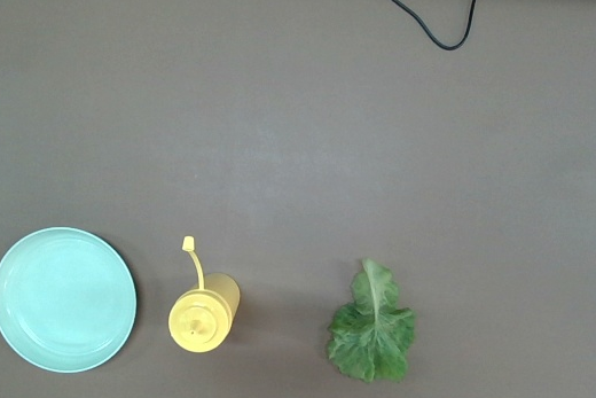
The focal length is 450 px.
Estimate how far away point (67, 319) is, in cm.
61.3
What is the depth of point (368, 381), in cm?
60.6
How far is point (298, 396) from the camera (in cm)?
62.3
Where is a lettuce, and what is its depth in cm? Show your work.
Location: (371, 330)
Edges: (361, 379), (386, 268)
Span in the image = sqrt((386 - 361)^2 + (379 - 268)^2) = 114 px
Actual span: about 15.7 cm
Distance = focal length * actual span / span in the image = 450 * 15.7 / 114 = 62.0 cm
